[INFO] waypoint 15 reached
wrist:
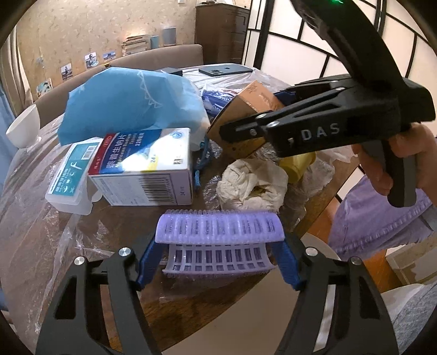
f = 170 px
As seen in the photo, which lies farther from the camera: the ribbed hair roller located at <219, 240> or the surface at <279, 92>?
surface at <279, 92>
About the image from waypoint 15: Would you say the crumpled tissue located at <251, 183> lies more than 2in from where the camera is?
yes
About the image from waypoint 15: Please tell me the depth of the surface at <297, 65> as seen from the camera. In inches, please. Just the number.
31.7
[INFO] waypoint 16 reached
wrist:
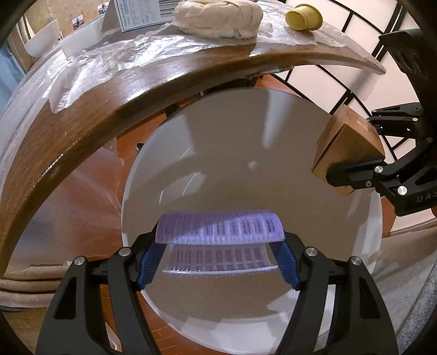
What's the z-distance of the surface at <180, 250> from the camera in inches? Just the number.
3.9
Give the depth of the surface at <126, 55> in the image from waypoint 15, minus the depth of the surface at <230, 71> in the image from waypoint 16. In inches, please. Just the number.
36.9
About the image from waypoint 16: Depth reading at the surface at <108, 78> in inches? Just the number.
2.6
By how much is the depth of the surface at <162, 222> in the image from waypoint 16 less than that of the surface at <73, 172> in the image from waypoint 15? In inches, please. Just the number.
0.8
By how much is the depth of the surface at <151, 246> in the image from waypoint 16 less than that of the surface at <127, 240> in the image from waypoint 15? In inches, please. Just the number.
1.2
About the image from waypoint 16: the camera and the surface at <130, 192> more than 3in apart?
yes
